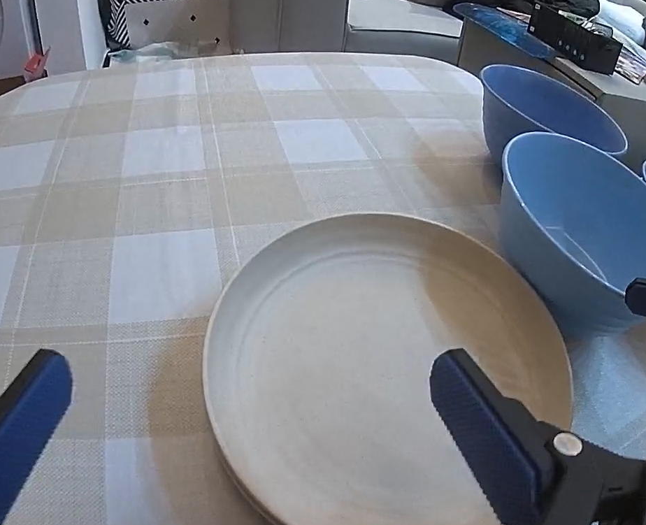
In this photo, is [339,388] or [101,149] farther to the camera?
[101,149]

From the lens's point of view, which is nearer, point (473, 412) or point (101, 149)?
point (473, 412)

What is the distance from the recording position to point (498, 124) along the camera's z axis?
35.4cm

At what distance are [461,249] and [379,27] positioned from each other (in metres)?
0.97

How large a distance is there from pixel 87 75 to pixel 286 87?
263 millimetres

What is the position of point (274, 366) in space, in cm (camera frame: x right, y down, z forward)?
(-2.5, 5.5, 22.1)

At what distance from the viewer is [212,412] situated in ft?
0.56

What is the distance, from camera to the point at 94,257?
0.26 m

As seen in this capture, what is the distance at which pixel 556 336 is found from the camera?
222mm

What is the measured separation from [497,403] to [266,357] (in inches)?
6.00

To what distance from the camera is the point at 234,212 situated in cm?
31.4

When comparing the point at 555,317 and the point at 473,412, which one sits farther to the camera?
the point at 555,317

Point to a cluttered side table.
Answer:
[637,114]

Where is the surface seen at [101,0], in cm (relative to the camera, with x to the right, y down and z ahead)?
(-79.3, -97.5, 121.4)

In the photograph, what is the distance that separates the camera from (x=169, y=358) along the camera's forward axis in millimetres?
226

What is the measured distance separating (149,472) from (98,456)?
1.10 inches

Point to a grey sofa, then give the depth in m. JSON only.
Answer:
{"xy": [400, 14], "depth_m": 1.124}

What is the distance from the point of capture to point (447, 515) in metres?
0.17

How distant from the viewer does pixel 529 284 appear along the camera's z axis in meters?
0.24
